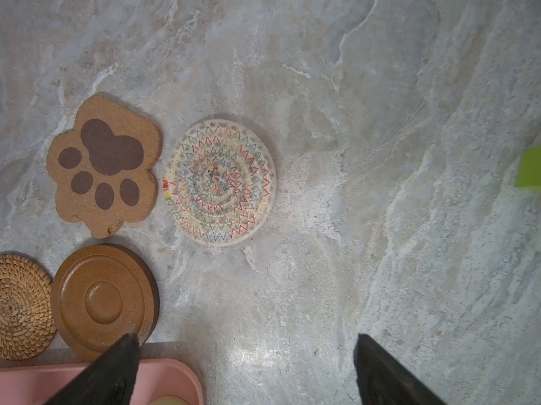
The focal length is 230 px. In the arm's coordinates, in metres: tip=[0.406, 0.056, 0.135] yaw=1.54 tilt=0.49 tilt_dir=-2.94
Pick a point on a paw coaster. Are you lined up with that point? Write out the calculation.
Paw coaster: pixel (102, 156)
Where the gripper would land: (259, 272)
Gap right in the image ≈ -0.156 m
Gap up in the image ≈ 0.104 m
Image right, in the arm's axes = (cos(yaw), sin(yaw)) = (cos(1.54), sin(1.54)) = (0.031, 1.000)
Image up, in the arm's axes = (-sin(yaw), cos(yaw)) = (-1.000, 0.031)
Move = gap right × image right + gap up × image up = -0.156 × (0.031, 1.000) + 0.104 × (-1.000, 0.031) = (-0.109, -0.153) m
Target = tip + move = (0.406, 0.056) + (-0.109, -0.153) = (0.297, -0.097) m
Length of the move = √((-0.109)² + (-0.153)²) = 0.188 m
Lined up (within 0.02 m)? 0.188 ≥ 0.02, so no
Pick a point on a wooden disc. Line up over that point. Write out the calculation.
Wooden disc: pixel (104, 289)
Where the gripper would land: (259, 272)
Gap right in the image ≈ -0.156 m
Gap up in the image ≈ -0.020 m
Image right, in the arm's axes = (cos(yaw), sin(yaw)) = (cos(1.54), sin(1.54)) = (0.031, 1.000)
Image up, in the arm's axes = (-sin(yaw), cos(yaw)) = (-1.000, 0.031)
Move = gap right × image right + gap up × image up = -0.156 × (0.031, 1.000) + (-0.020) × (-1.000, 0.031) = (0.015, -0.157) m
Target = tip + move = (0.406, 0.056) + (0.015, -0.157) = (0.421, -0.101) m
Length of the move = √(0.015² + (-0.157)²) = 0.158 m
Lined up before moving (within 0.02 m)? 0.158 ≥ 0.02, so no
